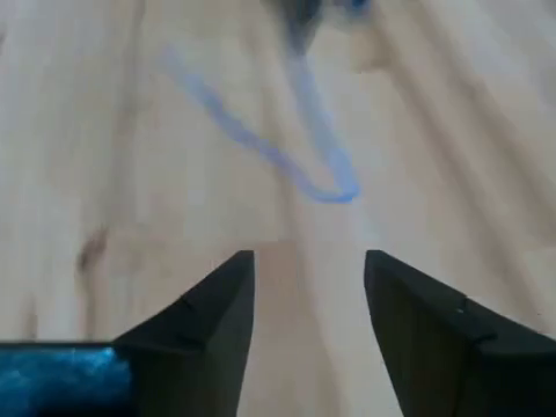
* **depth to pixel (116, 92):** 11.7 in
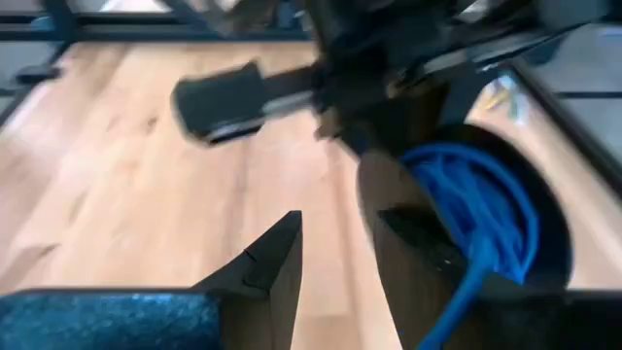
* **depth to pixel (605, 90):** 69.7 in
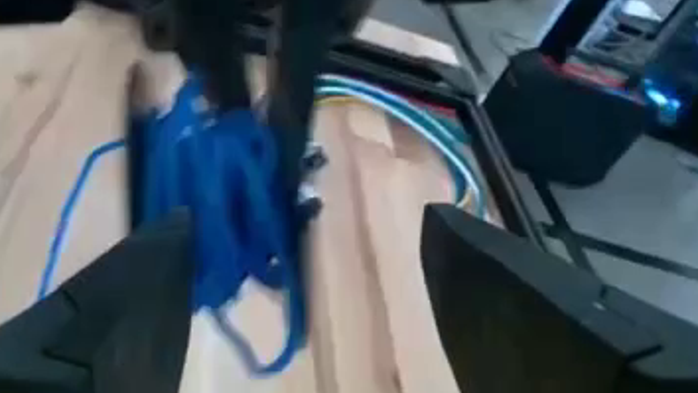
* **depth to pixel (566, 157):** 92.6 in
